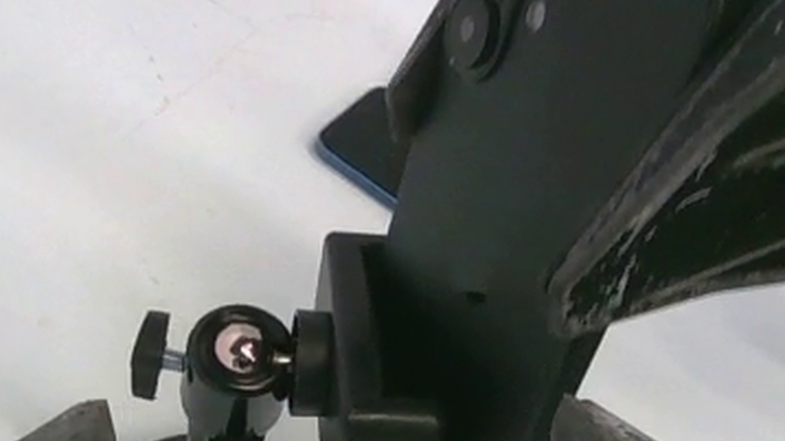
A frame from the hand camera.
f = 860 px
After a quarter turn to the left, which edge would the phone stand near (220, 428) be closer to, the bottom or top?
bottom

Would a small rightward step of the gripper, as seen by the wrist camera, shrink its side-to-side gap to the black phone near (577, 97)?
yes

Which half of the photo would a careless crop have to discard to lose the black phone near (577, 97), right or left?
right

